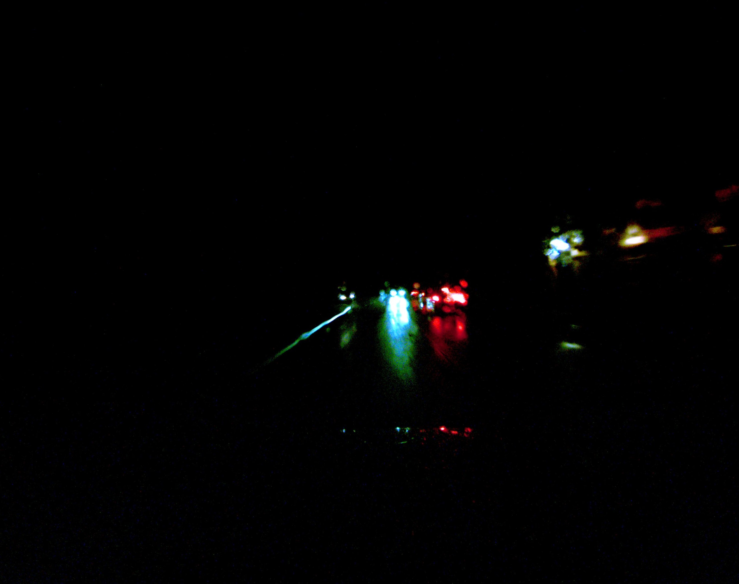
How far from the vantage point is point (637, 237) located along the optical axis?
16.4 m

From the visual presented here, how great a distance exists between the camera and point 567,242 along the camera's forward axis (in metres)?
21.7

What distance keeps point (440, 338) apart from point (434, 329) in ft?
6.25

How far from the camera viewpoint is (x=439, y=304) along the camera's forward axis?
15.8m

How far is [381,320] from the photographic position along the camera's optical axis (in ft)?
45.8

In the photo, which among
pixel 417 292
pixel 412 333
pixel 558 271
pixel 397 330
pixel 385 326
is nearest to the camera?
pixel 412 333

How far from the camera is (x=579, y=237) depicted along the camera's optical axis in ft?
59.6

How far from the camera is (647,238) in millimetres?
16062

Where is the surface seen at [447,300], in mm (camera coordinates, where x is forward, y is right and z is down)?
(15663, 4614, 336)

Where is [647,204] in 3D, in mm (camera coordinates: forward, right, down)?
(16101, 17129, -5611)

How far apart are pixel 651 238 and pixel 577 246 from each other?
12.0ft

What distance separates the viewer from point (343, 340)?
29.6 ft

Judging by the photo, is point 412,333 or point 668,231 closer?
point 412,333

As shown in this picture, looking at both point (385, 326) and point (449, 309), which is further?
point (449, 309)

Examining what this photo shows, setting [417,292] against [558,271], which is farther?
[417,292]

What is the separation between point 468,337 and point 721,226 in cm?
1875

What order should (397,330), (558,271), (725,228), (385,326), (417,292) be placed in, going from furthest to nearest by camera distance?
(417,292) → (558,271) → (725,228) → (385,326) → (397,330)

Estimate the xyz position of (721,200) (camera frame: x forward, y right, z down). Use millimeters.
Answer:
(14863, 20097, -5432)

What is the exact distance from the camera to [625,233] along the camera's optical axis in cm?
1659

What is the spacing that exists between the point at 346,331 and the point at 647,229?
64.8ft

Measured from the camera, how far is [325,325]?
1304 centimetres

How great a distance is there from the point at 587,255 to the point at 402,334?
16.2 metres

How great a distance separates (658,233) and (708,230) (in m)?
2.11
